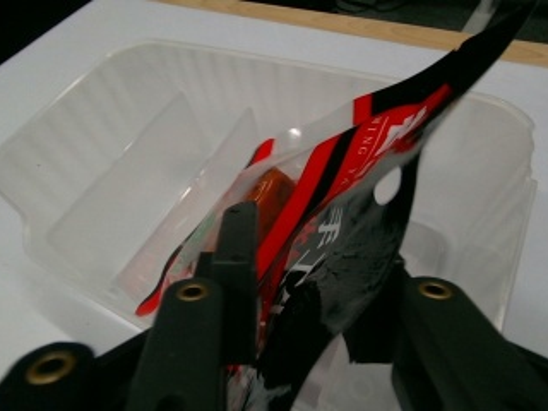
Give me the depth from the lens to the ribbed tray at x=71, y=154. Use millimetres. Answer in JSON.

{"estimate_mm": 225}

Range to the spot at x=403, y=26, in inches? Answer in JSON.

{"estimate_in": 14.8}

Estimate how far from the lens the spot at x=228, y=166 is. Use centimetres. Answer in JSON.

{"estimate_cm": 22.2}

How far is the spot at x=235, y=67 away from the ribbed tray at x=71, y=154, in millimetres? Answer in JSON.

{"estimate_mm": 115}

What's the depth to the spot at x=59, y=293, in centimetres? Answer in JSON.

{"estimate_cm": 24.1}

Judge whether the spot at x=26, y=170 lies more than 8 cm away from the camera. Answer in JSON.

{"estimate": true}

